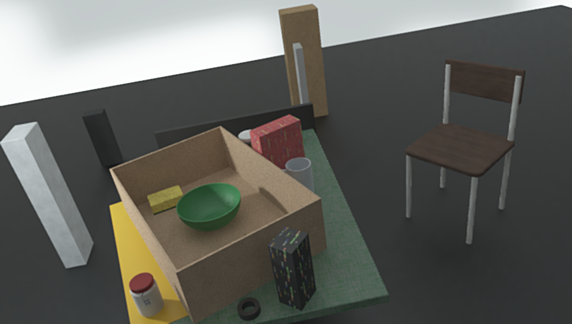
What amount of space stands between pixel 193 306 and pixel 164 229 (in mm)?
412

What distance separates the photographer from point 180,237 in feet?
4.479

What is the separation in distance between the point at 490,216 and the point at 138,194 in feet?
6.585

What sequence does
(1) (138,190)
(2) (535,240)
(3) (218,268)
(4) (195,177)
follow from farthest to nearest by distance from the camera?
(2) (535,240) > (4) (195,177) > (1) (138,190) > (3) (218,268)

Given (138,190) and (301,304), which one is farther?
(138,190)

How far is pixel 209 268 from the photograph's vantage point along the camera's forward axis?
40.95 inches

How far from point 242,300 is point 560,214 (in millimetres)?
2188

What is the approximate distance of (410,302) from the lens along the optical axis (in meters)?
2.168

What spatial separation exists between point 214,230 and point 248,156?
271 mm

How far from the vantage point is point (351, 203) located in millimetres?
2892

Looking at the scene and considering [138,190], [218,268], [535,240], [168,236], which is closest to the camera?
[218,268]

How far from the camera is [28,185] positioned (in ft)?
7.942

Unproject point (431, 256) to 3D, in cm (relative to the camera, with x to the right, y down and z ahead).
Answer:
(77.3, 50.4, 240.1)

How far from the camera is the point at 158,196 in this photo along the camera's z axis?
150.6cm

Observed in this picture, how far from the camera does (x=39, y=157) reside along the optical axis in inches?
94.84

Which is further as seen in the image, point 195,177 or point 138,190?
point 195,177

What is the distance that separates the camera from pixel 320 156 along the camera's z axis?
1673 mm

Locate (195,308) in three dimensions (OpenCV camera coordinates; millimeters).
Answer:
(-213, 344, 1062)

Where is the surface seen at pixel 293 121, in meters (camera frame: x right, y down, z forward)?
(0.022, -0.127, 1.429)

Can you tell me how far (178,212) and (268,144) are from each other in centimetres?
34.2

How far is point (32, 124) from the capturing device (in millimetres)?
2429

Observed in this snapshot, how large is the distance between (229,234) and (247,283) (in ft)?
0.818

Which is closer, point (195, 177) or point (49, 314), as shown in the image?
point (195, 177)
